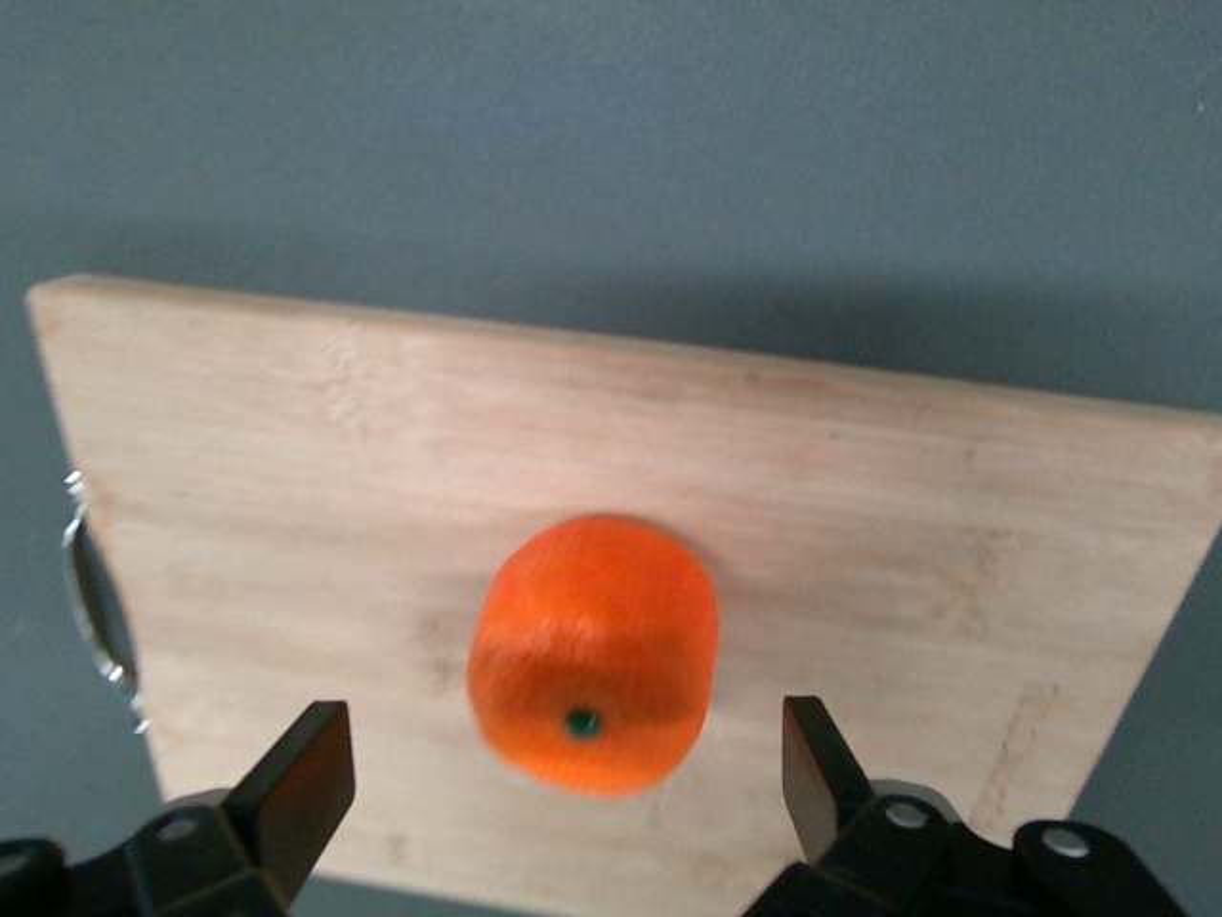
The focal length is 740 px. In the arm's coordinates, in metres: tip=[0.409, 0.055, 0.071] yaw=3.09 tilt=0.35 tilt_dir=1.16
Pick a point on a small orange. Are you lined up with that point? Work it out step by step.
Small orange: pixel (592, 660)
Where the gripper would land: (580, 706)
Gap right in the image ≈ 0.003 m
Gap up in the image ≈ 0.012 m
Image right, in the arm's axes = (cos(yaw), sin(yaw)) = (cos(3.09), sin(3.09)) = (-0.999, 0.052)
Image up, in the arm's axes = (-sin(yaw), cos(yaw)) = (-0.052, -0.999)
Move = gap right × image right + gap up × image up = 0.003 × (-0.999, 0.052) + 0.012 × (-0.052, -0.999) = (-0.004, -0.012) m
Goal = tip + move = (0.409, 0.055) + (-0.004, -0.012) = (0.405, 0.043) m
Length of the move = √((-0.004)² + (-0.012)²) = 0.013 m
Lined up (within 0.02 m)? 0.013 < 0.02, so yes
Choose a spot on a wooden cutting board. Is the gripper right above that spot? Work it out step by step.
Wooden cutting board: pixel (961, 562)
Where the gripper would land: (580, 706)
Gap right in the image ≈ 0.100 m
Gap up in the image ≈ 0.013 m
Image right, in the arm's axes = (cos(yaw), sin(yaw)) = (cos(3.09), sin(3.09)) = (-0.999, 0.052)
Image up, in the arm's axes = (-sin(yaw), cos(yaw)) = (-0.052, -0.999)
Move = gap right × image right + gap up × image up = 0.100 × (-0.999, 0.052) + 0.013 × (-0.052, -0.999) = (-0.101, -0.008) m
Goal = tip + move = (0.409, 0.055) + (-0.101, -0.008) = (0.308, 0.047) m
Length of the move = √((-0.101)² + (-0.008)²) = 0.101 m
Lined up (within 0.02 m)? 0.101 ≥ 0.02, so no
